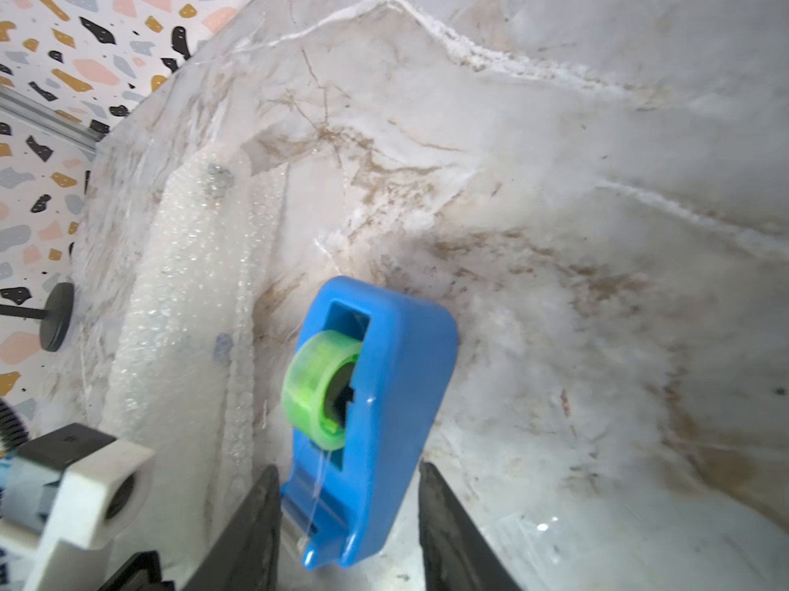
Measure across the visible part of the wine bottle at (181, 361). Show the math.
True span ≈ 9.0 cm
Edge pixels: (115, 354), (254, 369)
Apparent span = √((254 − 115)² + (369 − 354)²) = 140 px
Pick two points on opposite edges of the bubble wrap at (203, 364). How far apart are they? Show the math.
True span ≈ 9.0 cm
Edge pixels: (115, 355), (253, 370)
Apparent span = √((253 − 115)² + (370 − 355)²) = 139 px
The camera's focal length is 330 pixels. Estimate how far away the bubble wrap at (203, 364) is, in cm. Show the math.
Distance = focal length × true span / apparent span = 330 × 9.0 / 139 = 21.4 cm
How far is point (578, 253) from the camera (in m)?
0.135
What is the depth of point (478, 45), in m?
0.182
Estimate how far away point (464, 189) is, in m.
0.171
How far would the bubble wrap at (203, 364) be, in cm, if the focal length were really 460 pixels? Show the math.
Distance = focal length × true span / apparent span = 460 × 9.0 / 139 = 29.8 cm
